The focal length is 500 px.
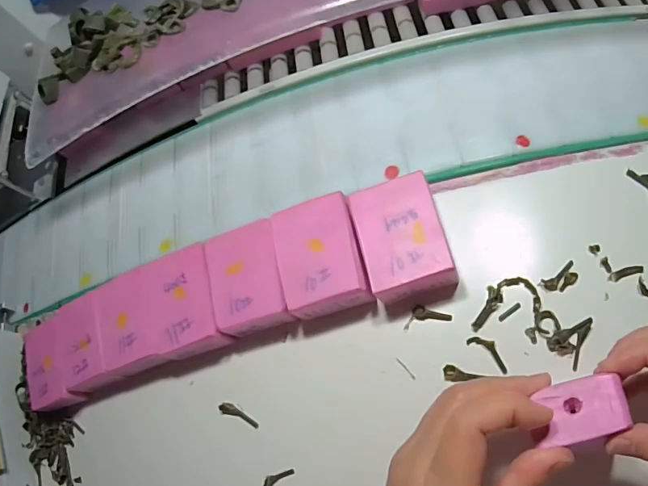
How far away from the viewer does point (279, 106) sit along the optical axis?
1.320 feet

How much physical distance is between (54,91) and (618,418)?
0.47m

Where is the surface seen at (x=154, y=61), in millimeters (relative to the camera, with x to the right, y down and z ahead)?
(-131, -139, 342)

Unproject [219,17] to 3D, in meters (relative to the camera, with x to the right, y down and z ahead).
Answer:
(-0.082, -0.166, 0.332)

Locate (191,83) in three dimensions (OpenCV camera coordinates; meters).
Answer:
(-0.132, -0.156, 0.451)

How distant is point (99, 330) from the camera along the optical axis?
364 mm

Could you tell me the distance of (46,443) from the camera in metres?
0.39

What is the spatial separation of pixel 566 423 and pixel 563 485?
0.08 meters

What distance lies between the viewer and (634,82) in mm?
314

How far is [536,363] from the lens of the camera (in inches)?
11.15

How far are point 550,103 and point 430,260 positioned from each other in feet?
0.51

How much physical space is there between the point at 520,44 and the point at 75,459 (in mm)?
519

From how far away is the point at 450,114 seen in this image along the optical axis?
0.35 metres

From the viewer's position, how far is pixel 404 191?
315 millimetres

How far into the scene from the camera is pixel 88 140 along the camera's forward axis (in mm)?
481

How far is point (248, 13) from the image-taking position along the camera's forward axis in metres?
0.32
